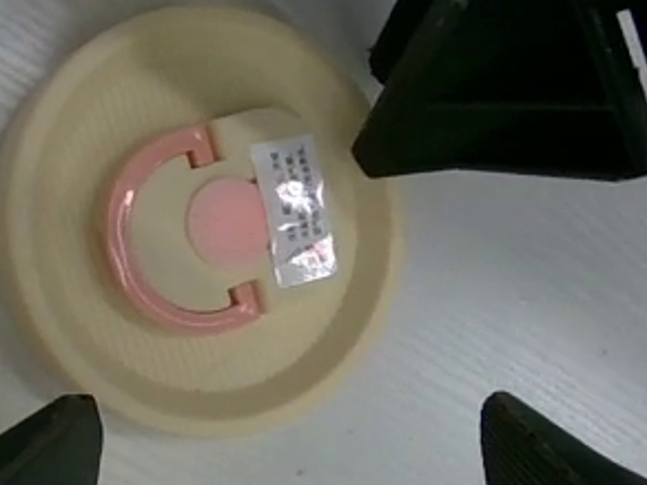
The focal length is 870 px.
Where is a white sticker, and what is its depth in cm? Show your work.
Position in the image: (289, 164)
Opposite edges: (281, 141), (309, 280)
Size in the image = √((309 - 281)² + (280 - 141)²) = 142 px
True size ≈ 3.9 cm
Depth = focal length · true size / size in the image = 870 · 3.9 / 142 = 23.9 cm
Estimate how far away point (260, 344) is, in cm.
24.2
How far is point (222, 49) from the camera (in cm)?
22.9
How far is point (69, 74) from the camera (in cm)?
20.8
